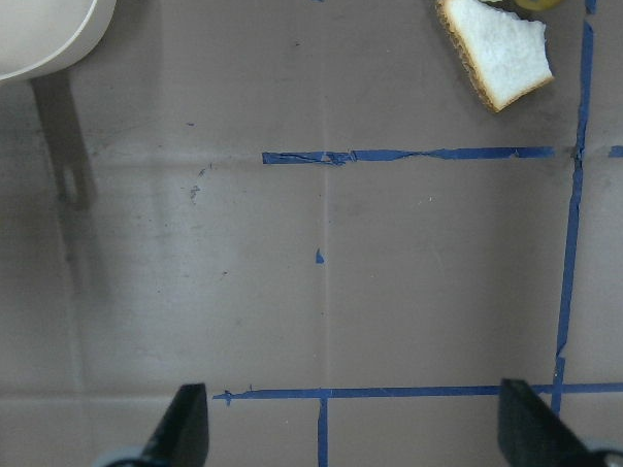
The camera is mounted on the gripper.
In the gripper's forward direction, the gap from the tips to the bread slice seen at (499, 44) measures 0.27 m.
Relative to where the jaws point in the wrist view, the bread slice seen at (499, 44) is 0.18 m up.
With respect to the fingers, the bread slice seen at (499, 44) is located on the right.
